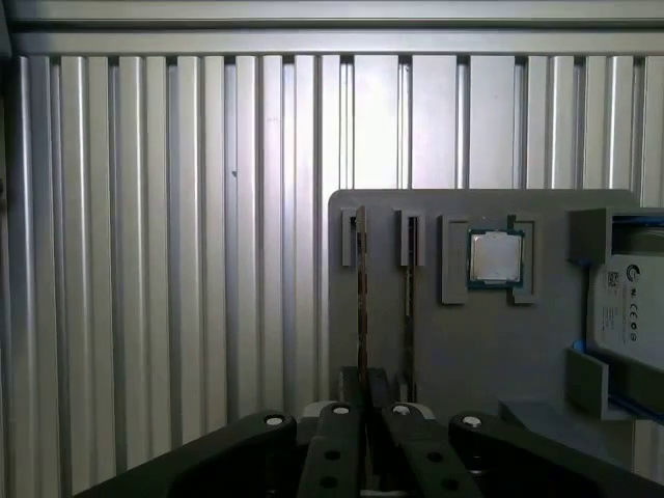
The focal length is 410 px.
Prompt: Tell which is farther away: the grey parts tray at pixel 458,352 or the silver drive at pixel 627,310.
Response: the grey parts tray

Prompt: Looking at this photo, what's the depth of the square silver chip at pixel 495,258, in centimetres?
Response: 26.1 centimetres

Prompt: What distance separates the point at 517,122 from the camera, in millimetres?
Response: 277 millimetres

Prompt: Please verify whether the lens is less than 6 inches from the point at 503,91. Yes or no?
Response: no

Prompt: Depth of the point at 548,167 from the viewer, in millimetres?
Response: 276 millimetres

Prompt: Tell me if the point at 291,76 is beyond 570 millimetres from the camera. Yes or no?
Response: no

